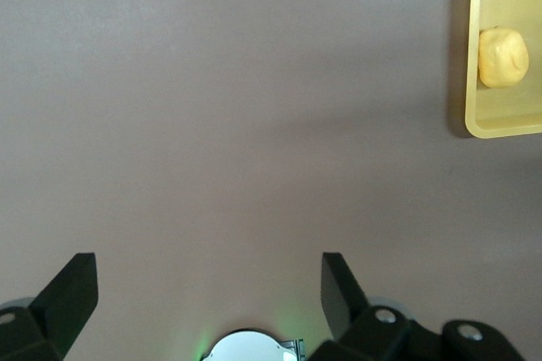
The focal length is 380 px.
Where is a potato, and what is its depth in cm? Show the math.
Position in the image: (502, 57)
Endpoints: (503, 28), (503, 87)
Size in the image = 87 - 28 = 59 px
Physical size ≈ 8.4 cm
Depth = focal length × physical size / size in the image = 380 × 8.4 / 59 = 54.1 cm
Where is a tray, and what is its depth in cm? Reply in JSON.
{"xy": [474, 39], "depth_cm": 54.6}
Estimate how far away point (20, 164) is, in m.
0.616
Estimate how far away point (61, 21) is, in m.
0.566
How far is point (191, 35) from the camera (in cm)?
56.9
